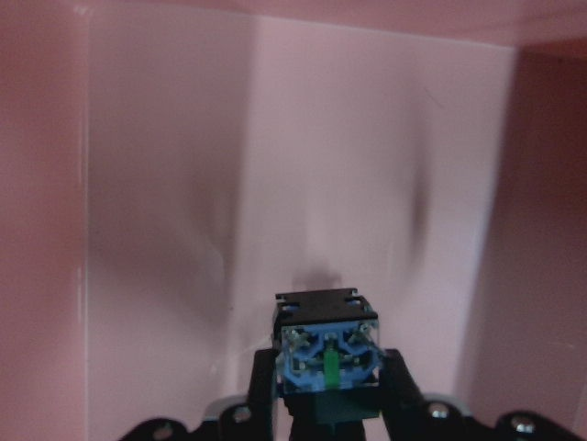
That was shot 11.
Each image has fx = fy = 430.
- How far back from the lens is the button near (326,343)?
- around 5.6in
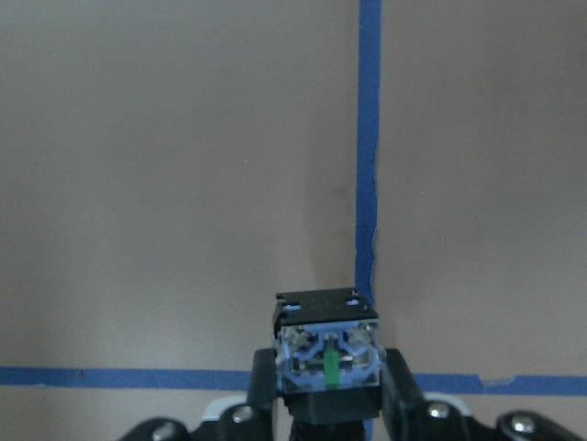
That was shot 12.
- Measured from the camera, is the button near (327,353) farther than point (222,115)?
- no
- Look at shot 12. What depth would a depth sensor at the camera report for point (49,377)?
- around 8.2in
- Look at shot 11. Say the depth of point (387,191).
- around 6.5in
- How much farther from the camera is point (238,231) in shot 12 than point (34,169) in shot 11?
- 2.3in
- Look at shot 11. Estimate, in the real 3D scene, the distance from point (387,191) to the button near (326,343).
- around 2.5in
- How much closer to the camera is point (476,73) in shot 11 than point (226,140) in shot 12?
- 1.5in
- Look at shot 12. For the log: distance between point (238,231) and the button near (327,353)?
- around 3.1in
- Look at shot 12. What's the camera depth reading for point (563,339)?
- around 7.7in
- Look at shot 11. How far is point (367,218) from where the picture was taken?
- around 6.6in
